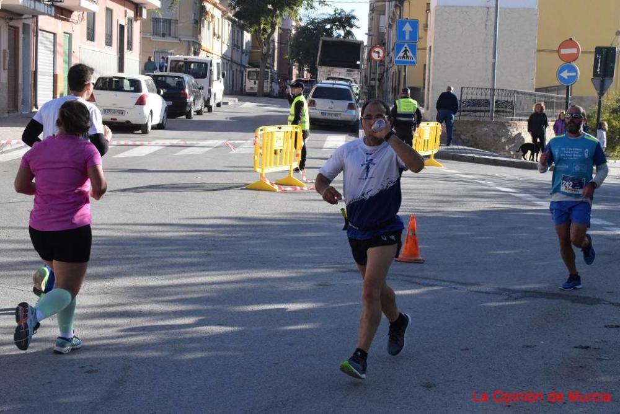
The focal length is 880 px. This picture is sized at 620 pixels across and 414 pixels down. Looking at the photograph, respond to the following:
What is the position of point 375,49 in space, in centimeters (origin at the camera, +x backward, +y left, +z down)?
(-3111, -233, -559)

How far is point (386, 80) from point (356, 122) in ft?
113

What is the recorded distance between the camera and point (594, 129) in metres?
31.0

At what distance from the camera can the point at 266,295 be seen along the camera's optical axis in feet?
23.7

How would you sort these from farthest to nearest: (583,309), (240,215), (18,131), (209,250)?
(18,131) > (240,215) > (209,250) > (583,309)

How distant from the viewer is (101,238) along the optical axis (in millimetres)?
9484

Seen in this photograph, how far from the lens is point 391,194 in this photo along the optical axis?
5301 millimetres

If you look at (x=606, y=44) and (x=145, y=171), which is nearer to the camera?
(x=145, y=171)

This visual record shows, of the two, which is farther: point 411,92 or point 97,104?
point 411,92

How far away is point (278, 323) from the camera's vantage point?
20.9ft

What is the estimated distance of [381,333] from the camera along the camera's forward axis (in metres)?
6.21

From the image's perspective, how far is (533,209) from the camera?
1330cm

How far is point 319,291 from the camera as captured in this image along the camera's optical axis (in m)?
7.43

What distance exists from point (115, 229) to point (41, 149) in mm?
4878

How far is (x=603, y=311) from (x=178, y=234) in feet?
15.7

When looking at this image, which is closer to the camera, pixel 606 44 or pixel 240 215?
pixel 240 215

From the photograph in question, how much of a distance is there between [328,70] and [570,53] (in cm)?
2817

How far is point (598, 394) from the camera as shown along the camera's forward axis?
4.93 metres

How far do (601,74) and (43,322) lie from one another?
18.2 metres

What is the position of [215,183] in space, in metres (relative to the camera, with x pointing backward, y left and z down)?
(-14.66, 1.58, -0.40)

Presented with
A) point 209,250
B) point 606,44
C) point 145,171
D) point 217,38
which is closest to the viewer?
point 209,250

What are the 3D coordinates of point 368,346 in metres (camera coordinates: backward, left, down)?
(-5.11, -0.34, 0.81)

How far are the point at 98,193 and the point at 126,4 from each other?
38.2m
